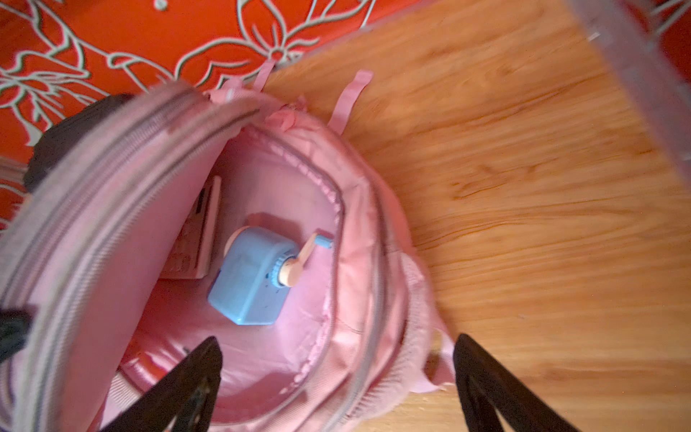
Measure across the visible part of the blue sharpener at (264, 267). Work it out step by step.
True size ≈ 7.7 cm
Edges: (228, 240), (290, 287)
Size in pixels = √((290 - 228)² + (287 - 240)²) = 78 px
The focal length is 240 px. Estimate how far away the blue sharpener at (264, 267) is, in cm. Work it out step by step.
Distance from the camera = focal length × true size / size in pixels = 240 × 7.7 / 78 = 23.7 cm
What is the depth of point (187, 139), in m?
0.153
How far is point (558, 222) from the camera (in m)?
0.231
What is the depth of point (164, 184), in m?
0.152
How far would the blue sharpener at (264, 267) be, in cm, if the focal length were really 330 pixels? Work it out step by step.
Distance from the camera = focal length × true size / size in pixels = 330 × 7.7 / 78 = 32.6 cm
